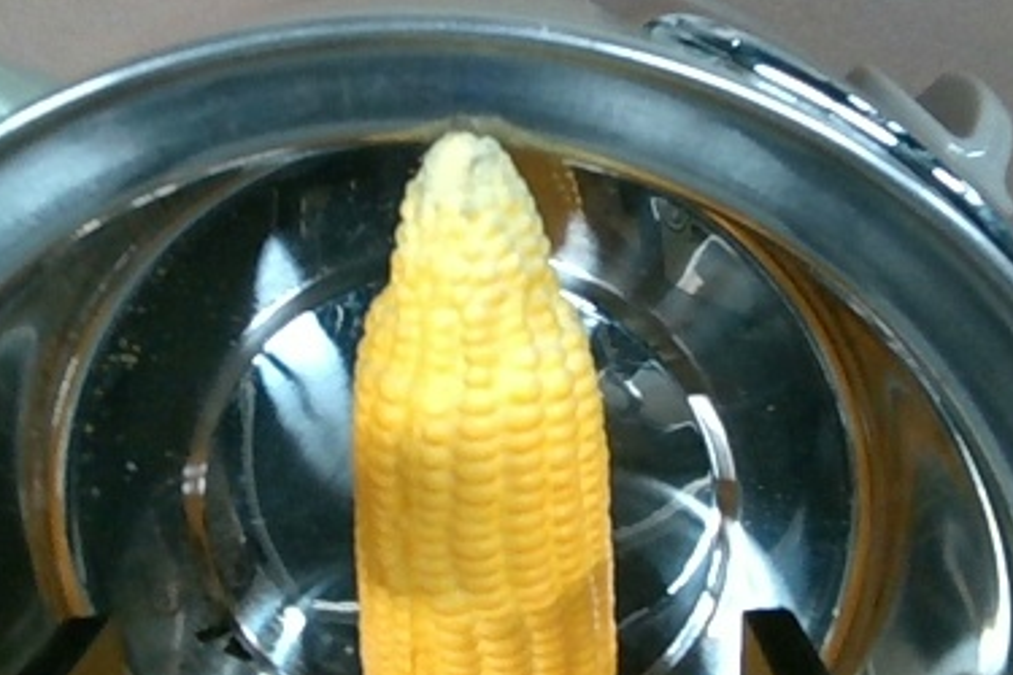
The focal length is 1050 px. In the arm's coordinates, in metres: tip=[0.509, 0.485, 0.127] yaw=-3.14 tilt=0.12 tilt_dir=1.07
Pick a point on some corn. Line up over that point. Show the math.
Corn: pixel (484, 603)
Going straight down, the gripper lands at: (445, 584)
Gap right in the picture: about 0.006 m
Gap up in the picture: about -0.004 m
Picture right, in the arm's axes = (cos(yaw), sin(yaw)) = (cos(-3.14), sin(-3.14)) = (-1.000, -0.002)
Picture up, in the arm's axes = (-sin(yaw), cos(yaw)) = (0.002, -1.000)
Move = gap right * picture right + gap up * picture up = 0.006 * (-1.000, -0.002) + (-0.004) * (0.002, -1.000) = (-0.006, 0.004) m
Goal = tip + move = (0.509, 0.485) + (-0.006, 0.004) = (0.503, 0.489) m
Distance to move = sqrt((-0.006)^2 + 0.004^2) = 0.007 m
Lined up to begin with (within 0.02 m)? 0.007 < 0.02, so yes
